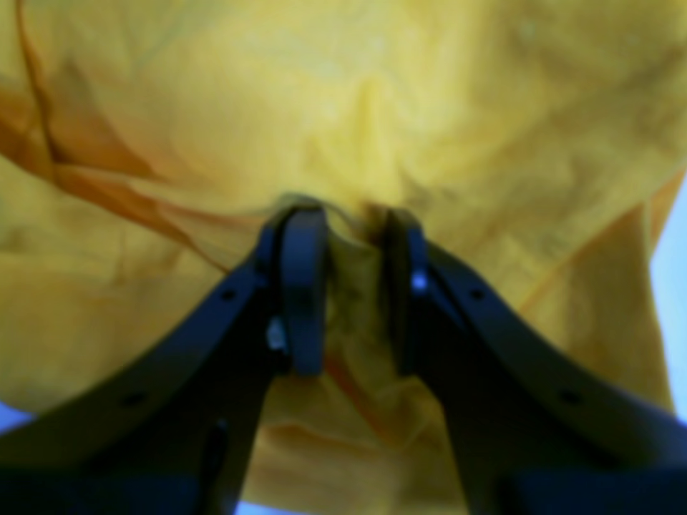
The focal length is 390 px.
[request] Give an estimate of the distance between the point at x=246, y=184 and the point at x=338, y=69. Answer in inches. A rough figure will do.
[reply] 2 in
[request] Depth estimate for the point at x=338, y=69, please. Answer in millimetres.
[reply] 125 mm
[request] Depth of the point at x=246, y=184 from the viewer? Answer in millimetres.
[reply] 115 mm
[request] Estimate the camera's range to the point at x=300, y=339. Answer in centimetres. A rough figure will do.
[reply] 9 cm
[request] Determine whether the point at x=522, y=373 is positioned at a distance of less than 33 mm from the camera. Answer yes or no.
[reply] no
